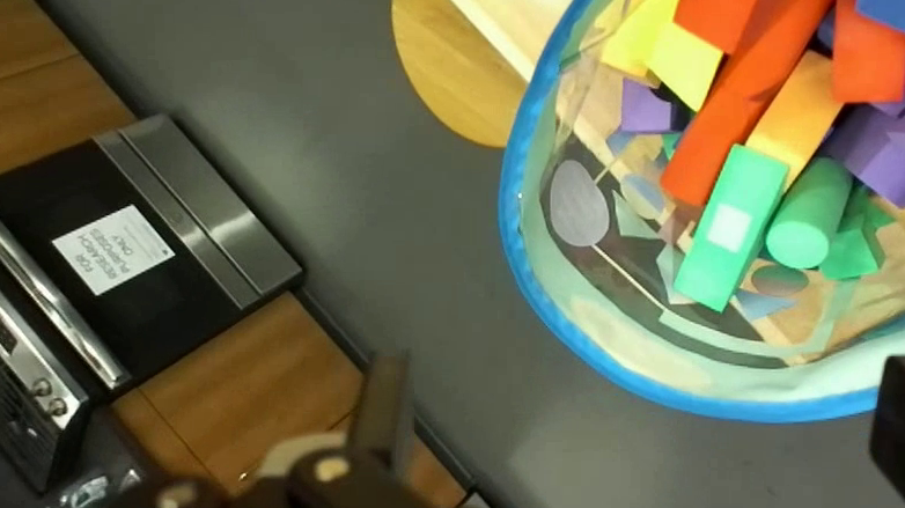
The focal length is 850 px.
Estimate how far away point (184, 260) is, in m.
2.583
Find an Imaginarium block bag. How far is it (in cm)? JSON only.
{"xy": [836, 162], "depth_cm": 55.3}
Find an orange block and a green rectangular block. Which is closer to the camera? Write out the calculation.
Orange block: at (872, 46), depth ≈ 47.4 cm
Green rectangular block: at (752, 177), depth ≈ 53.1 cm
Comparison: 47.4 < 53.1
Closer to the camera: orange block
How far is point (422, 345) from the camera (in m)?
2.752
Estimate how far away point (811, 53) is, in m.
0.535
